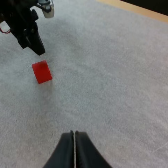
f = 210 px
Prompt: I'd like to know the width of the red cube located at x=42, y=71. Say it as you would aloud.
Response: Four centimetres

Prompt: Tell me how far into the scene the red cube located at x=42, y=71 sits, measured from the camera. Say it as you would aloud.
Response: Fifty-four centimetres

